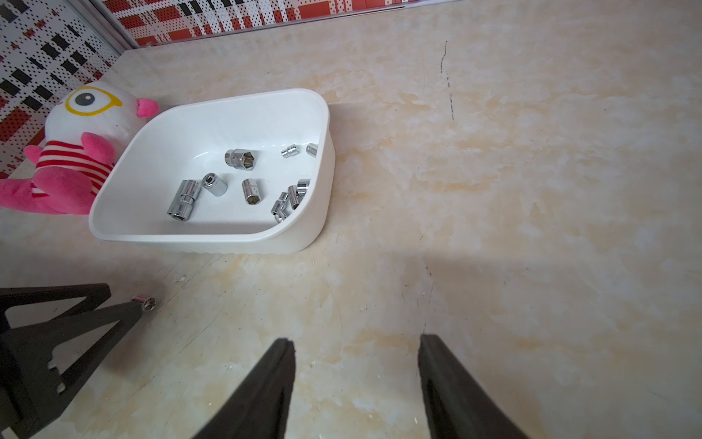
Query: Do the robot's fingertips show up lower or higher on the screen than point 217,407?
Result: higher
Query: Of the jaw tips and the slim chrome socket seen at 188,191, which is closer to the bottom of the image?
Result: the jaw tips
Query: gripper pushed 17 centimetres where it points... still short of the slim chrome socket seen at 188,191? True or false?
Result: true
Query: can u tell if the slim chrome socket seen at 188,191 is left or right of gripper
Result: left
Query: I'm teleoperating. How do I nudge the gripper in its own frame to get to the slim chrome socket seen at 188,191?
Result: 21.0 centimetres left; 2.5 centimetres down; 22.6 centimetres forward
